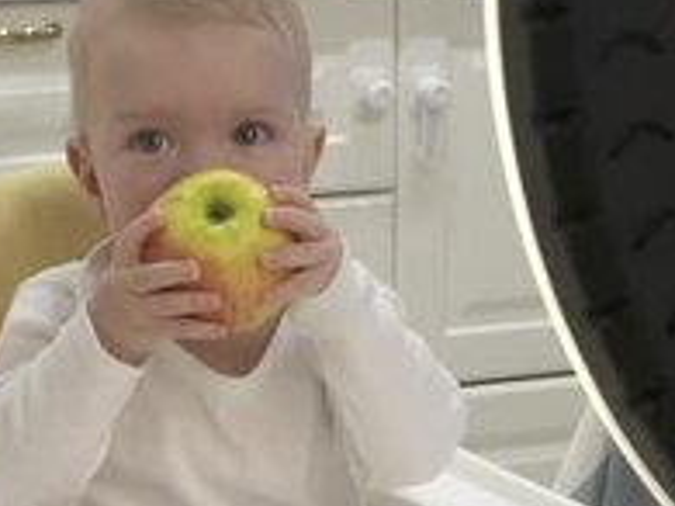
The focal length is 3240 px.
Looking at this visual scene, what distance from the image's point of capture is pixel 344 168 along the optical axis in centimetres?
317

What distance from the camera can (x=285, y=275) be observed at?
1594 mm

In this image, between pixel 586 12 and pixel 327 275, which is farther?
pixel 327 275

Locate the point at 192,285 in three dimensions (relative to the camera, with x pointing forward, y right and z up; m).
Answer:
(1.58, -0.07, -0.02)

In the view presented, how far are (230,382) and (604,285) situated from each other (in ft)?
3.72

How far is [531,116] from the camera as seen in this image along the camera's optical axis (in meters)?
0.65

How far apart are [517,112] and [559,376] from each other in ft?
8.88

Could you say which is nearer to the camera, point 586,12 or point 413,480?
point 586,12

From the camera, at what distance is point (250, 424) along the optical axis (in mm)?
1779

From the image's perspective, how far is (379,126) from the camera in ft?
10.4

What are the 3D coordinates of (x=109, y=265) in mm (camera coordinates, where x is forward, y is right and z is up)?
(1764, -123, -7)

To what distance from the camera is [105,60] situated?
5.70 ft

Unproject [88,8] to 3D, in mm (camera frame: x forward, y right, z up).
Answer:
(1774, -135, 133)

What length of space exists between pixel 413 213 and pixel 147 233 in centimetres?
164

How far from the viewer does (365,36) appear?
315 cm

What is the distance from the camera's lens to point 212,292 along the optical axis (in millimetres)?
1576

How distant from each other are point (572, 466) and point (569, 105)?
56.2 inches

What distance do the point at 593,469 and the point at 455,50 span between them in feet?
3.98

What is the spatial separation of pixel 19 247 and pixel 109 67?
0.18 metres

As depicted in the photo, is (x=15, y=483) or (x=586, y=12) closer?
(x=586, y=12)

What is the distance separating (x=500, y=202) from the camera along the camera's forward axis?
327cm
